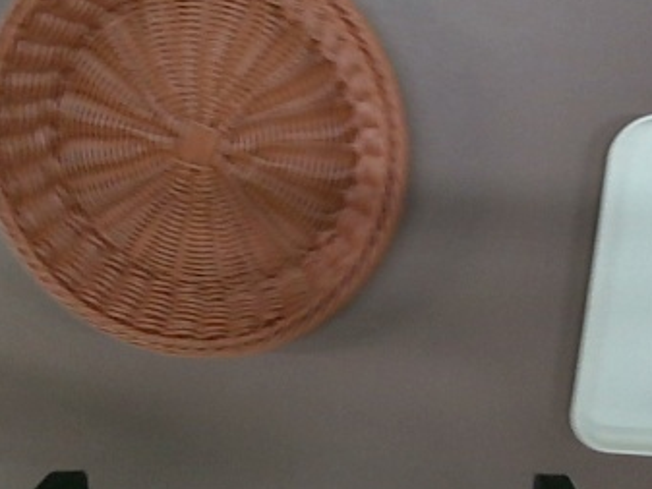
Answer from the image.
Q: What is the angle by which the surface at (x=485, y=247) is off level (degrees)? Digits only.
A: 0
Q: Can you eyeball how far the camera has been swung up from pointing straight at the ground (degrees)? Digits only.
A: 16
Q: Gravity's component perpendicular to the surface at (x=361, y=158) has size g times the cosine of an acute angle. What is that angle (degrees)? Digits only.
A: 51
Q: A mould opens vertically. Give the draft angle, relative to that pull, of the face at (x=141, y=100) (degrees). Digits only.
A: 89
